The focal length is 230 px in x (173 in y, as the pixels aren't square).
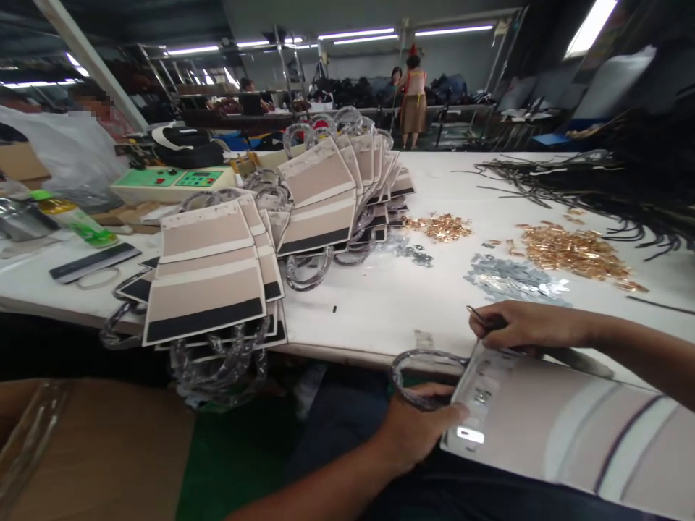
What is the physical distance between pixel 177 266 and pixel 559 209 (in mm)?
1121

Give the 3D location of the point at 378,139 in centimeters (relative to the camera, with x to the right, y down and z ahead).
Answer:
(7.9, -41.0, 58.3)

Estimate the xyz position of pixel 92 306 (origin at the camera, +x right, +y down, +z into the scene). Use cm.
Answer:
(-56.1, 13.6, 51.3)

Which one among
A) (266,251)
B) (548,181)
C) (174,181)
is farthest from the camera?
(548,181)

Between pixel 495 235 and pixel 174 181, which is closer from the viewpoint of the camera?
pixel 495 235

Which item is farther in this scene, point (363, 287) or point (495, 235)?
point (495, 235)

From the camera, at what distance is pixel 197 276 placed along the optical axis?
43.5cm

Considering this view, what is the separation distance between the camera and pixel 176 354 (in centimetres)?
35.5

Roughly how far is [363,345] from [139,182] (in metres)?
1.056

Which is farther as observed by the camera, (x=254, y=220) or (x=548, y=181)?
(x=548, y=181)

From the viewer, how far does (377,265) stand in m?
0.563

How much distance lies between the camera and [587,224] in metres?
0.674

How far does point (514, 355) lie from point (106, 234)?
1.108 metres

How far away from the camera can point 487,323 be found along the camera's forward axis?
1.016 ft

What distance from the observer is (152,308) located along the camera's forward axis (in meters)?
0.389

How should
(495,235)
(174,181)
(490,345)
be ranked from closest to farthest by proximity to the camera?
(490,345) < (495,235) < (174,181)

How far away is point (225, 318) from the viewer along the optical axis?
437 mm

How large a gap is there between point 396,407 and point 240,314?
32.9 cm

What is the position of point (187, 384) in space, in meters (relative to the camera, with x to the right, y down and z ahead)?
(-0.225, 0.232, 0.323)

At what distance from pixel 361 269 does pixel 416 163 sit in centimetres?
111.7

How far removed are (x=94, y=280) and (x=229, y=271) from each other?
429 millimetres

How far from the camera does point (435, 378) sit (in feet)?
1.164

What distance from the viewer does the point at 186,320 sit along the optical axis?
17.02 inches
